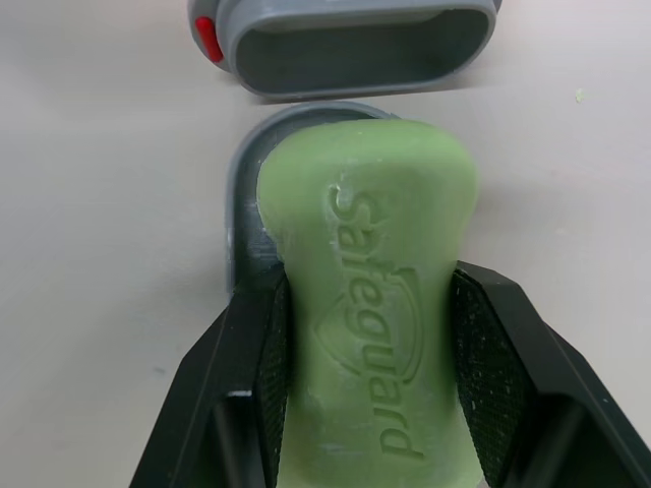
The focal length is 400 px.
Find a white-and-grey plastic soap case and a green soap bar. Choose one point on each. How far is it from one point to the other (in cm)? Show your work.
White-and-grey plastic soap case: pixel (410, 51), depth ~ 10.6 cm
Green soap bar: pixel (367, 200), depth ~ 7.7 cm
Difference across the image ~ 4.6 cm
Depth difference = 10.6 - 7.7 = 2.9 cm
Total distance = sqrt(difference across the image**2 + depth difference**2) = sqrt(4.6**2 + 2.9**2) = 5.4 cm
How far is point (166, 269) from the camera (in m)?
0.105
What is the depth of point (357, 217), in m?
0.078
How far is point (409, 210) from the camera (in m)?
0.078
